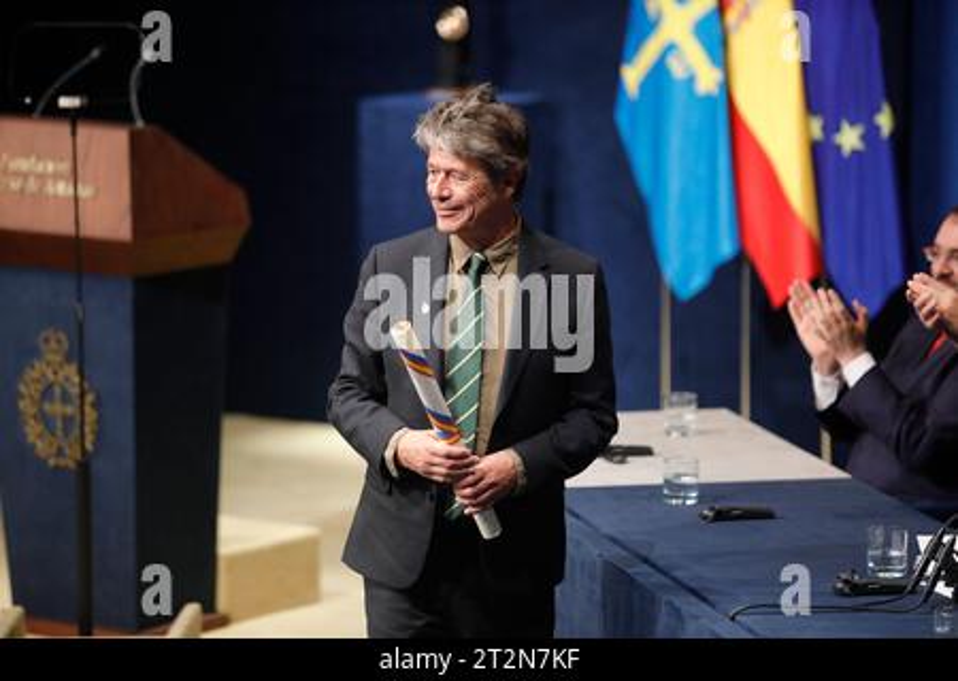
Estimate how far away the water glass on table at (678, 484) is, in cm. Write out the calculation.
Edge pixels: (680, 456), (680, 505)
Physical span ≈ 11.3 cm
Apparent span = 505 − 456 = 49 px
Focal length ≈ 4060 px
Depth = focal length × physical span / apparent span = 4060 × 11.3 / 49 = 936.3 cm
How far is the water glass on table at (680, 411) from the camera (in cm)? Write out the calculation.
Edge pixels: (680, 391), (680, 436)
Physical span ≈ 12.9 cm
Apparent span = 436 − 391 = 45 px
Depth = focal length × physical span / apparent span = 4060 × 12.9 / 45 = 1163.9 cm
